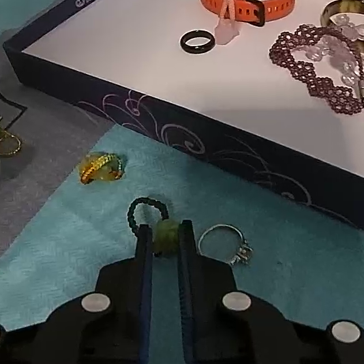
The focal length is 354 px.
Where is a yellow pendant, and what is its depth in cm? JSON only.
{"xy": [98, 168], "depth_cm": 15.6}
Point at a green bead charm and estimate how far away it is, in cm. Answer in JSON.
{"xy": [166, 236], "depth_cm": 13.3}
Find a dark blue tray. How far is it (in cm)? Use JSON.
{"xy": [251, 152], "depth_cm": 13.1}
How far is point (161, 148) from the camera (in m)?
0.169
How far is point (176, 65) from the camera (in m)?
0.208
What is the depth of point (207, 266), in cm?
9.6
